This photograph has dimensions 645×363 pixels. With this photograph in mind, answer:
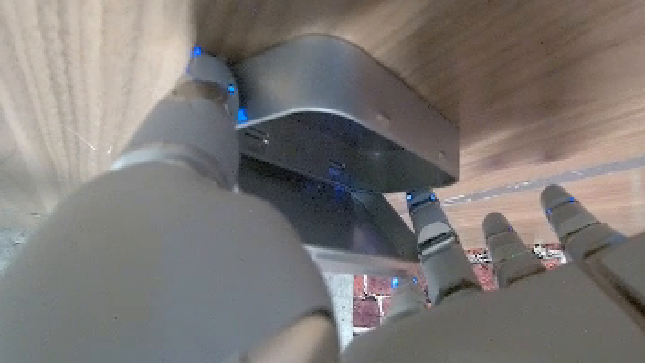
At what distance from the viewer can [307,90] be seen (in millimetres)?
112

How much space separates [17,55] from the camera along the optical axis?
0.154m

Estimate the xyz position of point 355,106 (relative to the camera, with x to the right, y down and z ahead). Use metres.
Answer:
(0.010, -0.019, 0.112)

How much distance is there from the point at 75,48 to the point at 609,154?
21.6 centimetres

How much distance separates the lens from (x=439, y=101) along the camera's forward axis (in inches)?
5.74

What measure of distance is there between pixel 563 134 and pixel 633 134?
29 millimetres

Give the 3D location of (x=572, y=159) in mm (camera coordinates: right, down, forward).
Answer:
(128, -11, 188)

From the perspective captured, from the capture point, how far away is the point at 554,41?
0.340 feet

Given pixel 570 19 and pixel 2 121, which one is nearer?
pixel 570 19

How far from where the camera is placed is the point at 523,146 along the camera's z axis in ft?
0.587

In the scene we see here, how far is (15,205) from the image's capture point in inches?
18.61

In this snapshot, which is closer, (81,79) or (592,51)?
(592,51)

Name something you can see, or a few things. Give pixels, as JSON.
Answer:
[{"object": "tin", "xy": [349, 115]}]

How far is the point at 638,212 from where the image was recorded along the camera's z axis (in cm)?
28.0

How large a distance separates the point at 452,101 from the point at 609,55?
0.053 meters

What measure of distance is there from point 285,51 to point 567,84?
0.091 meters

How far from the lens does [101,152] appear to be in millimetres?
255

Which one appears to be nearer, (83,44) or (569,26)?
(569,26)
